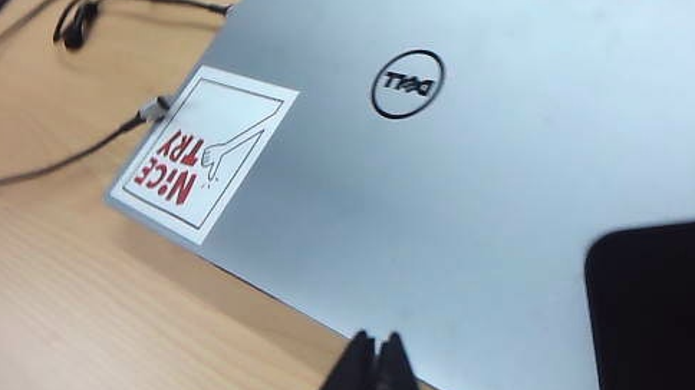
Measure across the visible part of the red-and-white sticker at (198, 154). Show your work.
True span: about 9.0 cm
Edges: (154, 220), (249, 78)
Apparent span = sqrt((249 - 154)^2 + (220 - 78)^2) = 171 px
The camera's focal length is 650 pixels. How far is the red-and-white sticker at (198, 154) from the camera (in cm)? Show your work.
Depth = focal length * true span / apparent span = 650 * 9.0 / 171 = 34.2 cm
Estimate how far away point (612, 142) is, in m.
0.250
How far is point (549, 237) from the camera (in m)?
0.240
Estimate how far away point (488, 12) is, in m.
0.316
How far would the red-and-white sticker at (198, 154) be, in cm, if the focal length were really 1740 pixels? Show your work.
Depth = focal length * true span / apparent span = 1740 * 9.0 / 171 = 91.6 cm
